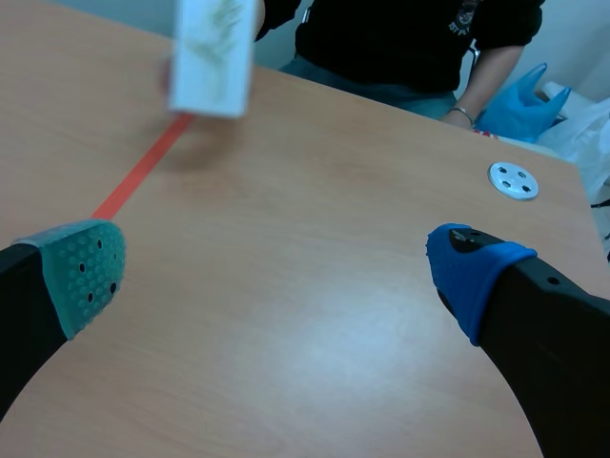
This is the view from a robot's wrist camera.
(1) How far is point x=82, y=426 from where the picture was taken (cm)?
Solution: Seen from the camera, point x=82, y=426 lies at a depth of 27.6 cm.
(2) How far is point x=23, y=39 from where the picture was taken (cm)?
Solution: Seen from the camera, point x=23, y=39 lies at a depth of 55.3 cm.
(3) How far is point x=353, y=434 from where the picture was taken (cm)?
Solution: Seen from the camera, point x=353, y=434 lies at a depth of 30.6 cm.
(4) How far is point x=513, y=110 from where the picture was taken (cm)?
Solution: Seen from the camera, point x=513, y=110 lies at a depth of 161.4 cm.
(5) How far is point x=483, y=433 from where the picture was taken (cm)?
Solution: Seen from the camera, point x=483, y=433 lies at a depth of 32.4 cm.
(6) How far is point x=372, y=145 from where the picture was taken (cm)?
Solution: Seen from the camera, point x=372, y=145 lies at a depth of 54.5 cm.
